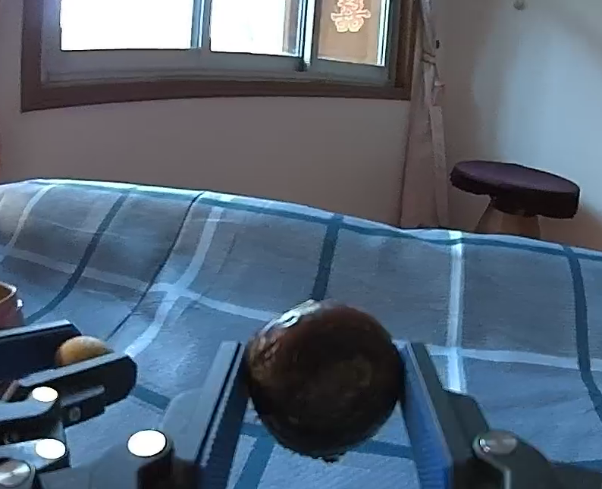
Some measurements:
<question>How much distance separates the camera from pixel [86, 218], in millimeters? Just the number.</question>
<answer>416</answer>
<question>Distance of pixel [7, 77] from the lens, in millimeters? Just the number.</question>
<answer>962</answer>
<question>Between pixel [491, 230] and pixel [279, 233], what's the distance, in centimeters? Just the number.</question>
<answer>182</answer>
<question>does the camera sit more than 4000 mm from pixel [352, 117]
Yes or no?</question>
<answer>no</answer>
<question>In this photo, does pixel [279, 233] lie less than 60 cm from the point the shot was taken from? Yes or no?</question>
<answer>yes</answer>
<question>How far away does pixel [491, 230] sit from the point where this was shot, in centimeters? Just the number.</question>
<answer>198</answer>
